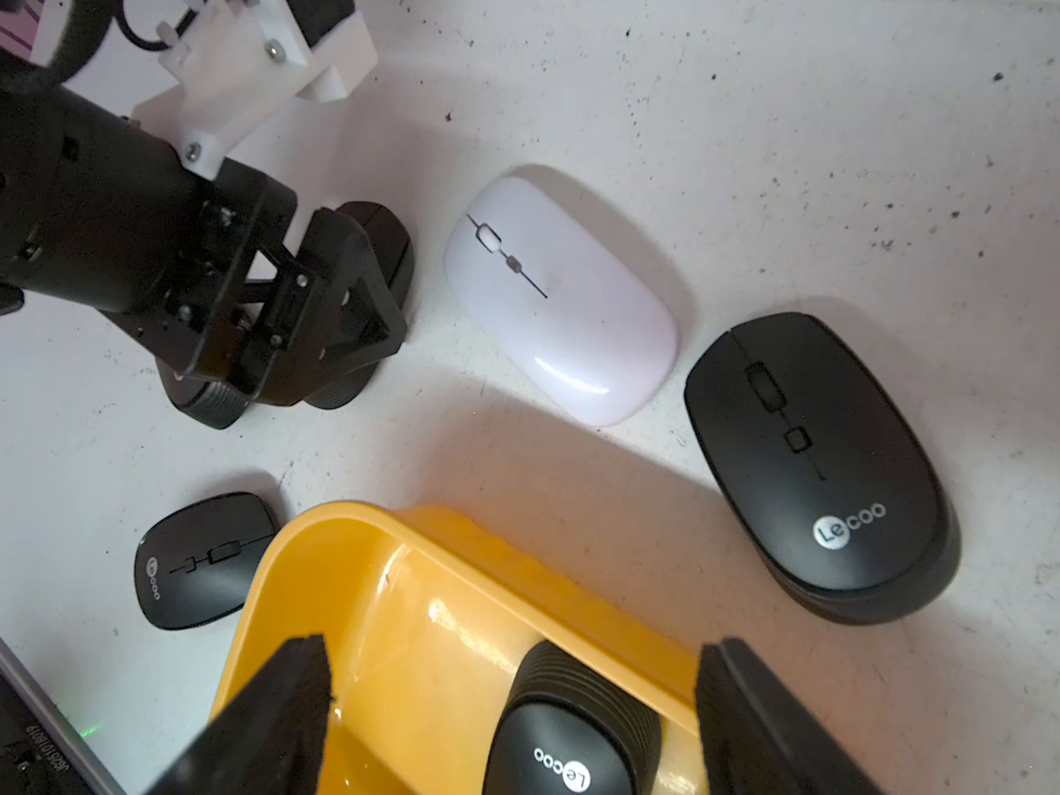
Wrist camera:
How much is the width of the white mouse located at (546, 289)? Reply in plain English.
Answer:
To fit around the white mouse located at (546, 289), the fingers should spread 5.7 centimetres.
From end to end, how long is the white mouse located at (546, 289)? Reply in plain English.
Answer:
Physically, the white mouse located at (546, 289) is about 10.9 centimetres in length.
Which is closer: the white mouse located at (546, 289), the black mouse located at (819, 462)? Reply in plain English.
Answer:
Of the two, the white mouse located at (546, 289) and the black mouse located at (819, 462), the one nearest the camera is the black mouse.
